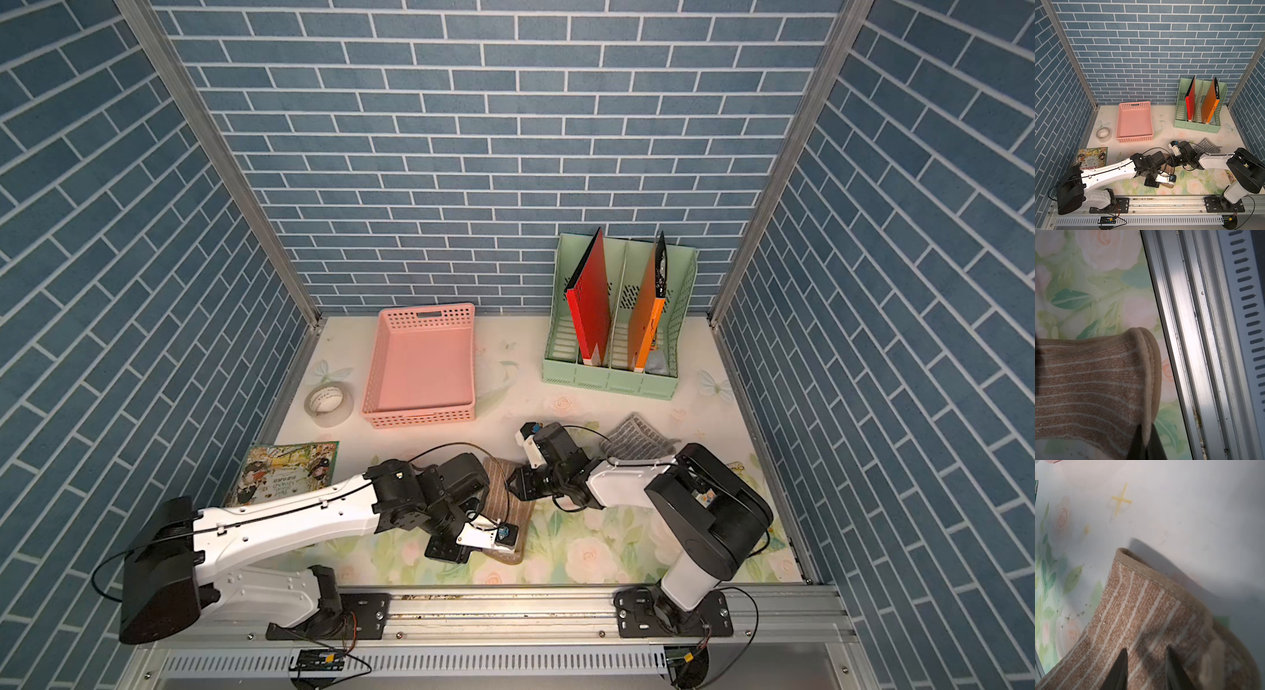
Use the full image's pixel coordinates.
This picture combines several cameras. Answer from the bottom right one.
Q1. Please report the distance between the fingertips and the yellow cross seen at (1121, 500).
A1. 134 millimeters

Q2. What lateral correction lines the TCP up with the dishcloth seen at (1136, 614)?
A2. 5 millimeters left

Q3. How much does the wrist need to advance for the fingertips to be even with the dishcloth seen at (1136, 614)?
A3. 17 millimeters

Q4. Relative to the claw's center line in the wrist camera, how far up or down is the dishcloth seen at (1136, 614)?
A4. 17 millimeters up

